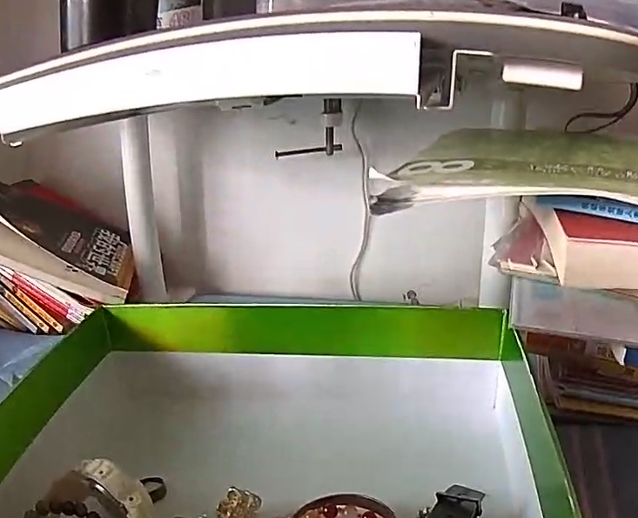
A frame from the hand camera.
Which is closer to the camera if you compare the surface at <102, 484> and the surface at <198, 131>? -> the surface at <102, 484>
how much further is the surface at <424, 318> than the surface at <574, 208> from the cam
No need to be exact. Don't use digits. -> fifty-seven millimetres
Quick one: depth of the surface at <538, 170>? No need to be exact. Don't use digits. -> two hundred fifty-nine millimetres
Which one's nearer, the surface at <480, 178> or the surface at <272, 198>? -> the surface at <480, 178>
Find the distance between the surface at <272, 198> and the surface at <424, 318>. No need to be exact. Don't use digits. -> two hundred eighty-six millimetres
